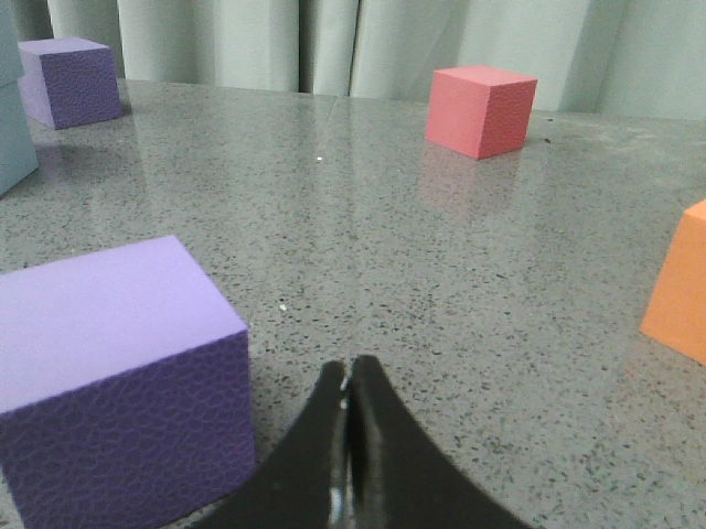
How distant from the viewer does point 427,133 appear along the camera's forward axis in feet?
1.582

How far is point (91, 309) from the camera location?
0.148 metres

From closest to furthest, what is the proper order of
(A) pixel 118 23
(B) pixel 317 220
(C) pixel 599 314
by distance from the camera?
(C) pixel 599 314 → (B) pixel 317 220 → (A) pixel 118 23

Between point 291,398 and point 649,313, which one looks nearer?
point 291,398

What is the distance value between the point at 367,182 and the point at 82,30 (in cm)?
42.3

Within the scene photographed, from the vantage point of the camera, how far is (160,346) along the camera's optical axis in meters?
0.137

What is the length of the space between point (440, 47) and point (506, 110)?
200mm

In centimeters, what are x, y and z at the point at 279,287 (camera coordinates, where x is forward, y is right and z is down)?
(27.0, -3.5, 1.7)

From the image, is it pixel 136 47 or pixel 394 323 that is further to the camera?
pixel 136 47

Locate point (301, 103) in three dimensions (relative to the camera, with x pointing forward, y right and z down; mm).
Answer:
(568, -50, -156)

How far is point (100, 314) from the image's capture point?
14.7 centimetres

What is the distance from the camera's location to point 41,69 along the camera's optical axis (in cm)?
42.7

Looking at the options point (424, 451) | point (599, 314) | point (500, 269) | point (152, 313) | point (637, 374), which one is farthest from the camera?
point (500, 269)

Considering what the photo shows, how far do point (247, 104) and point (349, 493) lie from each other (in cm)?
50.3

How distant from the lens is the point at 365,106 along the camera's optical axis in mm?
569

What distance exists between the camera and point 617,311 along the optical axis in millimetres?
268

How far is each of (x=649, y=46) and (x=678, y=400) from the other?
0.502 m

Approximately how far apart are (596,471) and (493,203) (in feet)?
0.711

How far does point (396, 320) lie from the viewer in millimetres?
251

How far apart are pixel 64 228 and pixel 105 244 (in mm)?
32

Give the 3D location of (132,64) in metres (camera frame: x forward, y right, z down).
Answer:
(0.608, -0.240, -0.208)

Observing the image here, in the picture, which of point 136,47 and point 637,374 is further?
point 136,47

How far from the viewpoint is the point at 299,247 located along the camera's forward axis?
305 millimetres
